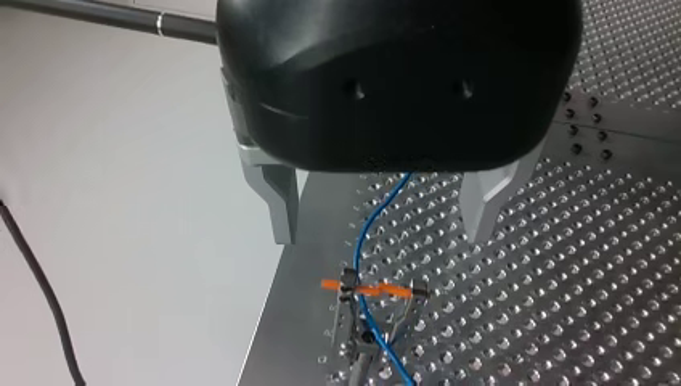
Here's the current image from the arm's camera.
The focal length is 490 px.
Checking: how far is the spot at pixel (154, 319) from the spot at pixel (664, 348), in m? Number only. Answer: 0.369
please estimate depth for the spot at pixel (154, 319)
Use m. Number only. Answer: 0.345
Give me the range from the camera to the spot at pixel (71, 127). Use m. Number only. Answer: 0.468
